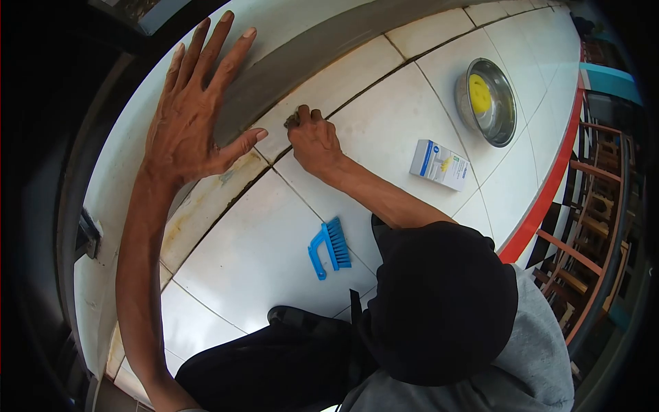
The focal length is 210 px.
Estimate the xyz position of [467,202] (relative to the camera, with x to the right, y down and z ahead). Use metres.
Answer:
(0.377, -0.026, 0.518)

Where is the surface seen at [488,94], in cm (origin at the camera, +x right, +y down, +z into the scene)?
(38.5, -29.3, 36.5)

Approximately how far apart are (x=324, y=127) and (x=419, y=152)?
246 mm

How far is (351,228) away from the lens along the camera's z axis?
18.10 inches

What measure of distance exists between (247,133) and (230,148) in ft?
0.076

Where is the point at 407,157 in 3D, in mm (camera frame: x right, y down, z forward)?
(160, -119, 439)

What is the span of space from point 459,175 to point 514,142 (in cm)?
35.2

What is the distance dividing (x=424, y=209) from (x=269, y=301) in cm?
41.8

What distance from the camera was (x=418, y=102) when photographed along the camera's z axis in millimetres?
407

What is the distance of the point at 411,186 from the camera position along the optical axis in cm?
46.2

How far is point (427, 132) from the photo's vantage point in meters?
0.434

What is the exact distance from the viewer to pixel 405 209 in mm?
300

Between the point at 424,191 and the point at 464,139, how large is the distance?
194 millimetres

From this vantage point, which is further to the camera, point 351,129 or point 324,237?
point 324,237

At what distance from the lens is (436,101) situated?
41.3 cm

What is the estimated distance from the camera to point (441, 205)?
1.612 ft

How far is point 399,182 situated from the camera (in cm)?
45.1

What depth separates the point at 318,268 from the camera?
0.468 m

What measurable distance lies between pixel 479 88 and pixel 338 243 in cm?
50.9
